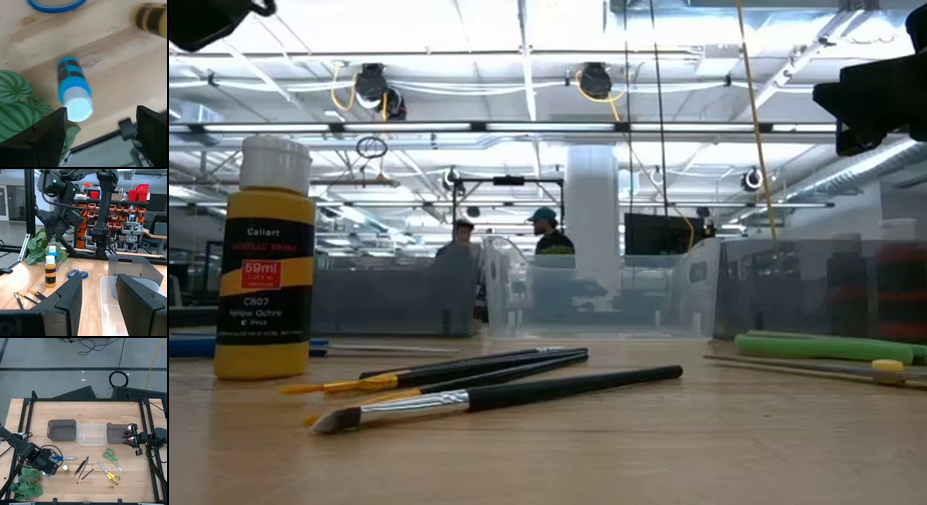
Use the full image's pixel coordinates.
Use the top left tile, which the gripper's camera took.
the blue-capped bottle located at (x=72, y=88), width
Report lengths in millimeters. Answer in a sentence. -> The physical width of the blue-capped bottle located at (x=72, y=88) comes out to 32 mm.
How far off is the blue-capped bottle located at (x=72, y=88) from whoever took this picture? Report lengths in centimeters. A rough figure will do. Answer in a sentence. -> Looking through the camera, the blue-capped bottle located at (x=72, y=88) is about 14 cm away.
